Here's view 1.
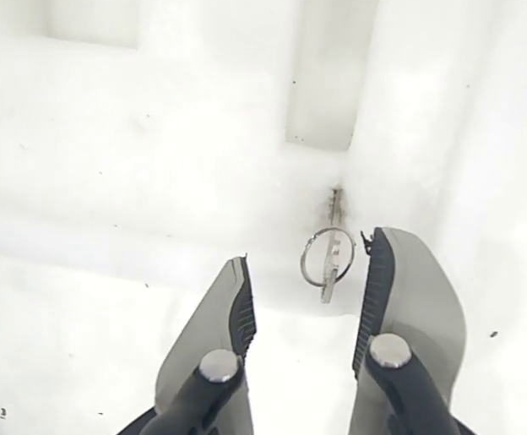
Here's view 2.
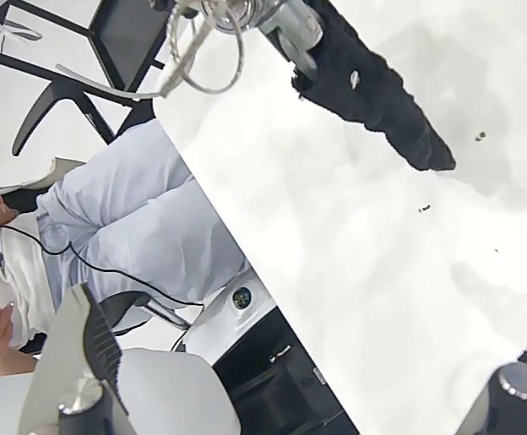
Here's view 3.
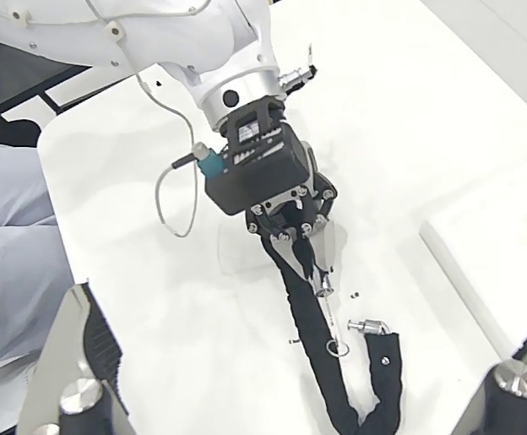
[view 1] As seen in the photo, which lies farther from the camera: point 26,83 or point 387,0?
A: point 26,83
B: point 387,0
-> A
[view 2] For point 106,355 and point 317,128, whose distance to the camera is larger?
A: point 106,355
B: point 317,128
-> B
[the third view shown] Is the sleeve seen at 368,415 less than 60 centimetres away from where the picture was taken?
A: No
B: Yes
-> B
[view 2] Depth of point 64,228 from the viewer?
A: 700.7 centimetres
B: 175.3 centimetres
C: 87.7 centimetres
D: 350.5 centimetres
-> C
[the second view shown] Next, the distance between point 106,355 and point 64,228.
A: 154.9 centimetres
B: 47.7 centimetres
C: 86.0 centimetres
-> C
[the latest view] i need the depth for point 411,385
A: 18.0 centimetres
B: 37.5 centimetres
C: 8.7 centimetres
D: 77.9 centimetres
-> B
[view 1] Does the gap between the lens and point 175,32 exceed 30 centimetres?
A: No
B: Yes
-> A
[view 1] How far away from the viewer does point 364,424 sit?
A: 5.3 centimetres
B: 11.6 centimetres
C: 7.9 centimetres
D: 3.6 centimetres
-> C
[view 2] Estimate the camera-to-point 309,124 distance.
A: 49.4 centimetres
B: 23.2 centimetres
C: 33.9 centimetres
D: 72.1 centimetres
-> A
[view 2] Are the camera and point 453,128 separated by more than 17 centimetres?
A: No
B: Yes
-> B
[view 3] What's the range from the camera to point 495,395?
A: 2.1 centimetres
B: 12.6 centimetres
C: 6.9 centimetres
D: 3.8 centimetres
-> C
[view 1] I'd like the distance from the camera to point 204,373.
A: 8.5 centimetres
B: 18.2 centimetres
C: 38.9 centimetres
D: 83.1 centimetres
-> A
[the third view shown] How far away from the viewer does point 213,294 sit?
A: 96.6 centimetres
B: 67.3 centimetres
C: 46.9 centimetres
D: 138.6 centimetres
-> C
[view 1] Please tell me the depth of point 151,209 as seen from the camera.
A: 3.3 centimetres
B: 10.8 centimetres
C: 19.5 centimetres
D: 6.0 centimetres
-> C
